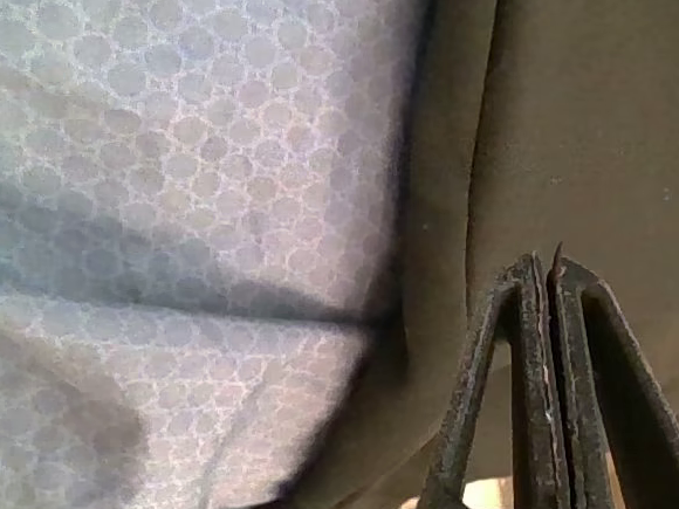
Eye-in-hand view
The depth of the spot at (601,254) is 20.9cm.
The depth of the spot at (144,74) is 15.7cm.
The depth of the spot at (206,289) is 18.7cm.
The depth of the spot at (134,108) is 16.0cm.
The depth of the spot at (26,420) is 18.0cm.
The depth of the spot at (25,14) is 14.4cm.
